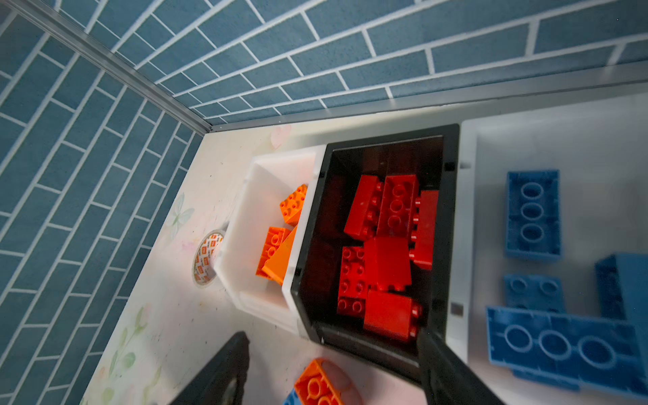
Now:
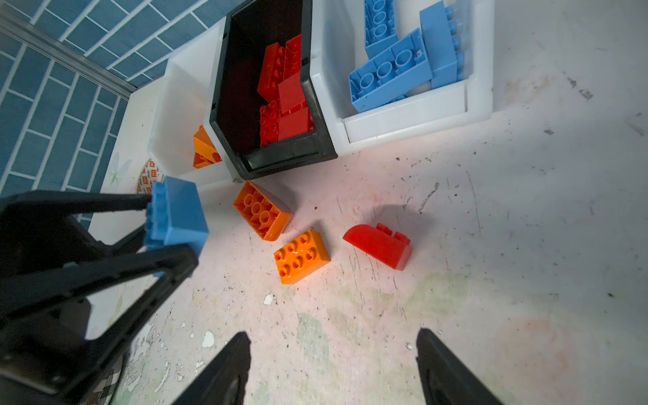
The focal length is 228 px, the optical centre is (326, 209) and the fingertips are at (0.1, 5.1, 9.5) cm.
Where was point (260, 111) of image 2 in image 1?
[342, 251]
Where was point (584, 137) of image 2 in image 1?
out of view
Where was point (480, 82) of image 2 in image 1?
out of view
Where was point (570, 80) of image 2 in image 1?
out of view
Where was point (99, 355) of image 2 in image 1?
out of view
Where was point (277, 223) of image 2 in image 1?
out of view
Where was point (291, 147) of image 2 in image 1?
[384, 356]
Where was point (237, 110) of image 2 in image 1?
[319, 254]
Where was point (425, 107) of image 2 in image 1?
out of view
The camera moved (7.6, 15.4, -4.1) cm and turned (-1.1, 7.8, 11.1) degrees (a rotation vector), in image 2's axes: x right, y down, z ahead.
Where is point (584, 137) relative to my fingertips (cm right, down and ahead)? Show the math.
In image 1: out of view, so can't triangulate
Depth: about 15.8 cm
Right of the camera: about 17.9 cm
Down from the camera: about -4.7 cm
Offset = (right, down, depth) - fingertips = (17.9, -4.7, 15.8) - (0.1, 5.1, 9.5) = (17.8, -9.8, 6.3) cm
Would closing now pinch that exact spot? no
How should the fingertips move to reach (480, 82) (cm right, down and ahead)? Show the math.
In image 1: out of view, so can't triangulate
Depth: about 15.6 cm
Right of the camera: about 10.5 cm
Down from the camera: about -8.2 cm
Offset = (right, down, depth) - fingertips = (10.5, -8.2, 15.6) - (0.1, 5.1, 9.5) = (10.4, -13.3, 6.1) cm
Would closing now pinch that exact spot? no
